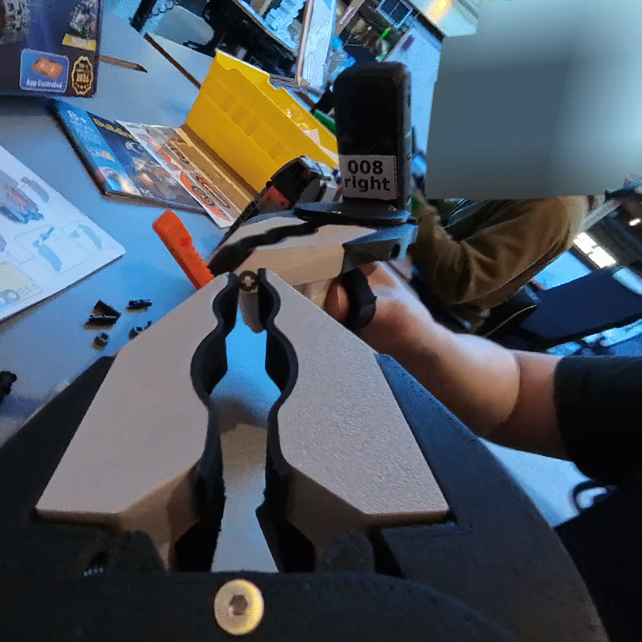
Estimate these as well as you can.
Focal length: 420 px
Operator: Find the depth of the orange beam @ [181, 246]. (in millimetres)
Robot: The depth of the orange beam @ [181, 246] is 147mm.
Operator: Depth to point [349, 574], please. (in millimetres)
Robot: The distance from the camera to point [349, 574] is 55mm.
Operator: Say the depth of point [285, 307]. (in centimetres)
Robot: The camera sees point [285, 307] at a depth of 11.2cm.
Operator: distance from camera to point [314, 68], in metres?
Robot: Relative to the camera, point [314, 68] sits at a depth of 1.355m.
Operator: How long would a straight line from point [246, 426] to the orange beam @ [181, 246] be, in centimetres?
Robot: Straight-line distance, point [246, 426] to the orange beam @ [181, 246]: 15.1cm.
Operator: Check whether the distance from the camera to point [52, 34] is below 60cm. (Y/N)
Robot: Y
